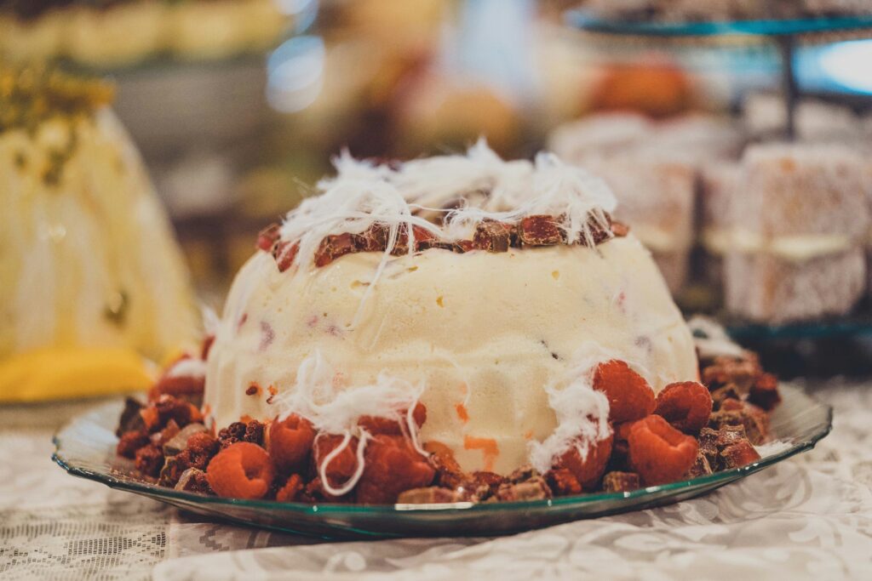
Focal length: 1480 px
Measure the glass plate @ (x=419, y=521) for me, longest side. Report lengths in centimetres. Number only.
30.5

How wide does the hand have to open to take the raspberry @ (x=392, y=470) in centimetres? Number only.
2.4

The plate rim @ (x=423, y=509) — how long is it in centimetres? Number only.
29.6

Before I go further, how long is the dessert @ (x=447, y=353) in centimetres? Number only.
26.6

